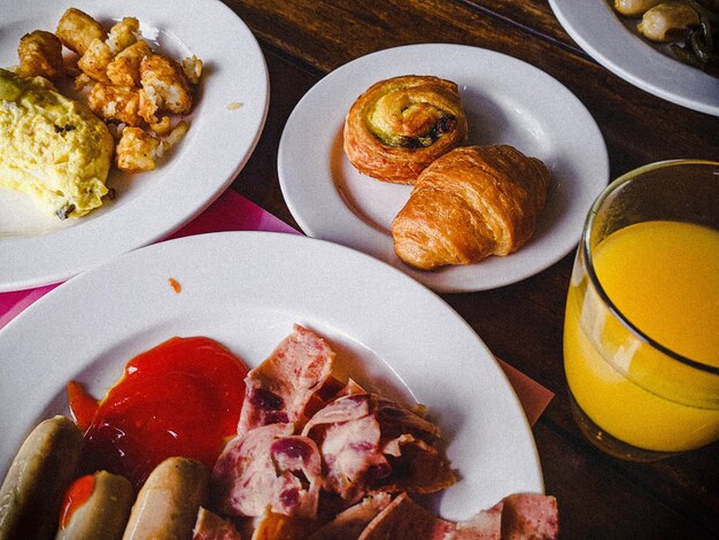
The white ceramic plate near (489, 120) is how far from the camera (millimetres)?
Roughly 527mm.
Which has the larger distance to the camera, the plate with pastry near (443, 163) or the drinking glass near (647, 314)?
The more distant is the plate with pastry.
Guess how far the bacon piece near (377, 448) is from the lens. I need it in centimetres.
Roughly 38.8cm.
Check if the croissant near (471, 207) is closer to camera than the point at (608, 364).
Nope.
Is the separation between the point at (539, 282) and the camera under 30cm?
Nope.
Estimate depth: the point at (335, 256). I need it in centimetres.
I'd estimate 45.0cm.
